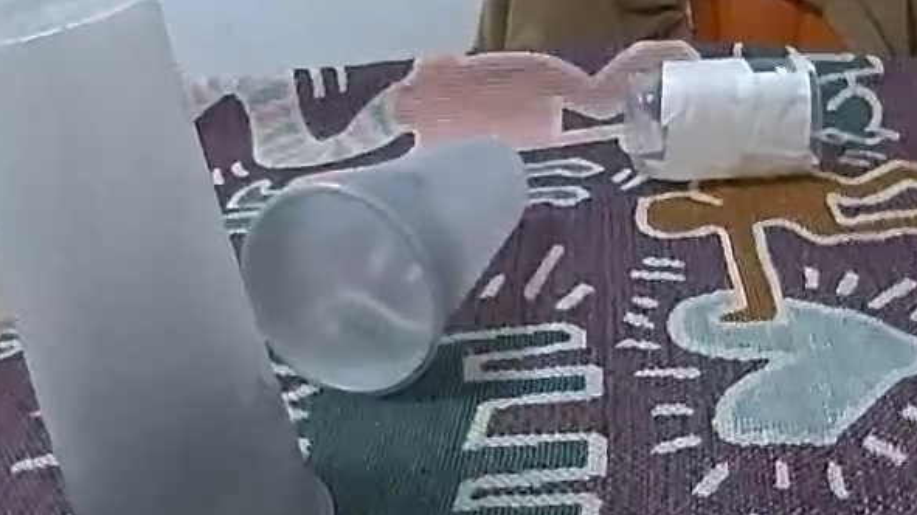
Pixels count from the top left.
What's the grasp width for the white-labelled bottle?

Best guess: 2.6 in.

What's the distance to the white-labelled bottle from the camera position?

Roughly 18.7 in from the viewpoint.

